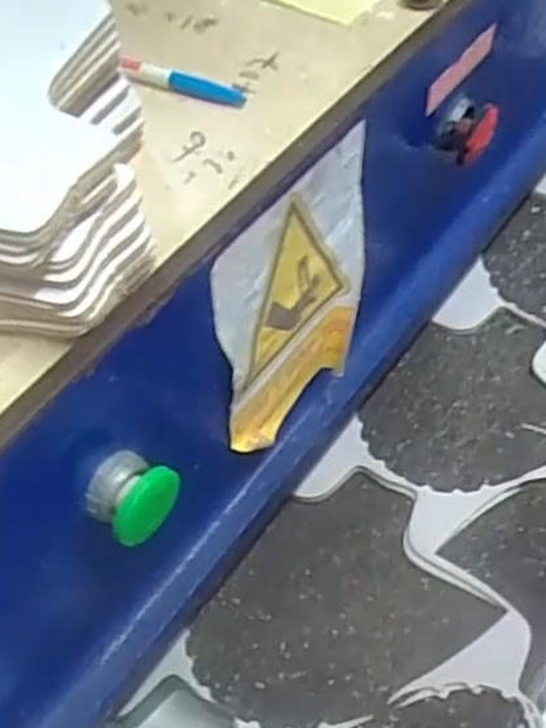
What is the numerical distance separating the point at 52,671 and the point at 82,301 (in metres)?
0.229

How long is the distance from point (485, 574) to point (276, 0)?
41.4 centimetres

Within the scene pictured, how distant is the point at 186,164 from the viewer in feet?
1.317

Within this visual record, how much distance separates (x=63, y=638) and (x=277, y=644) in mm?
186

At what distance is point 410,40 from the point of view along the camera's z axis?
443 mm

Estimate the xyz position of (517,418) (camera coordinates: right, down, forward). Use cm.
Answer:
(20.8, 4.7, 67.7)

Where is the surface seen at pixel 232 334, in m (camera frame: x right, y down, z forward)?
(-0.020, -0.014, 0.400)

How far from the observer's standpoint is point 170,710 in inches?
21.11

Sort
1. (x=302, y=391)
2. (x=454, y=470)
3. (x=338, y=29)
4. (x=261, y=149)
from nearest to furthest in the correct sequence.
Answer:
(x=261, y=149) → (x=338, y=29) → (x=302, y=391) → (x=454, y=470)

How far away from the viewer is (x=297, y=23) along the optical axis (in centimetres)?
47.5

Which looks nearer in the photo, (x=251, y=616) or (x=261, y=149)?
(x=261, y=149)

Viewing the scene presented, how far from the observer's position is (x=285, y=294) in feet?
1.419

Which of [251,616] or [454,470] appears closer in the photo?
[251,616]

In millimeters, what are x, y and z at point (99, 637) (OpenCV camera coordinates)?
(-96, 151, 434)

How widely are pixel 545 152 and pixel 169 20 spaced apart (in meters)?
0.405

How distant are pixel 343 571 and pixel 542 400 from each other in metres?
0.234

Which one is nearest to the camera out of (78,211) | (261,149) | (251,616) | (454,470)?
(78,211)

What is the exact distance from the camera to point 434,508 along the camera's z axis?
62.2 centimetres

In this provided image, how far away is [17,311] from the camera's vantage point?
1.023 ft

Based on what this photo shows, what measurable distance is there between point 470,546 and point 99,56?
0.432 metres

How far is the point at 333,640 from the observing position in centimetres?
56.6

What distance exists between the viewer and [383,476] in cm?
63.9

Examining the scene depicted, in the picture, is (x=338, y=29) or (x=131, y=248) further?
(x=338, y=29)
